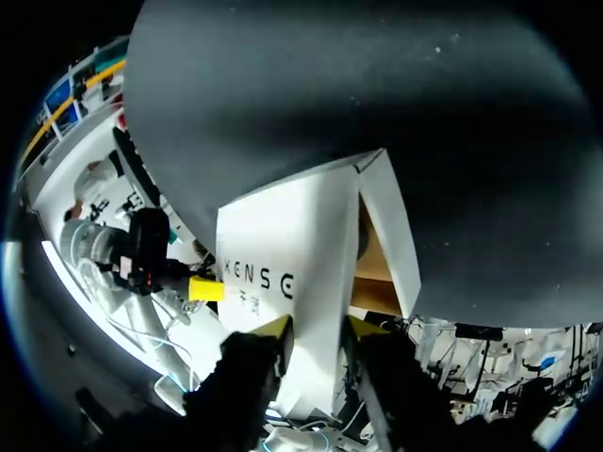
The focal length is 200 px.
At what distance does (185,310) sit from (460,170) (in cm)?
186.6

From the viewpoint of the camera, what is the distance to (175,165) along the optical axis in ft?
0.989

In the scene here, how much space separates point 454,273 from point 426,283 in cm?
3.6

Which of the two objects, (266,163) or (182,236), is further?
(182,236)

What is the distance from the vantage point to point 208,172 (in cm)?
25.0

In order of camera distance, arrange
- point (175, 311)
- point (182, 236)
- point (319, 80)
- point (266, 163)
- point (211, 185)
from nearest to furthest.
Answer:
point (319, 80) < point (266, 163) < point (211, 185) < point (175, 311) < point (182, 236)

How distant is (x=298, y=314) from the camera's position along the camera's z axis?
0.113 meters

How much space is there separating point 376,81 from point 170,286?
0.850 ft

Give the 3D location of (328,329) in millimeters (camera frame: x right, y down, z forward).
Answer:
(7, 46, 97)

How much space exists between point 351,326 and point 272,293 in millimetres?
63

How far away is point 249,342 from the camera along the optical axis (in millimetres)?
74

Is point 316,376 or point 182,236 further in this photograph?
point 182,236

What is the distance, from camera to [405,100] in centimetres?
8.0

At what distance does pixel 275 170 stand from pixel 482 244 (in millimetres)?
191

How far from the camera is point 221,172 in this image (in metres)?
0.231

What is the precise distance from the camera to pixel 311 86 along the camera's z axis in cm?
10.0

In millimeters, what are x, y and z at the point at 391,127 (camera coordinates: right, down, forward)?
(45, -68, 97)

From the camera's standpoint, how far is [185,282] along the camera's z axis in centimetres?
17.3

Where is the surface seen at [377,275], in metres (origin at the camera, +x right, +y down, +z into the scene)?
(0.069, 0.038, 0.210)

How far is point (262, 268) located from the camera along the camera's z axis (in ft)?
0.468

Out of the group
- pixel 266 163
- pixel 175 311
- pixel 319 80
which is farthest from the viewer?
pixel 175 311

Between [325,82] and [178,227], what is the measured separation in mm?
2854
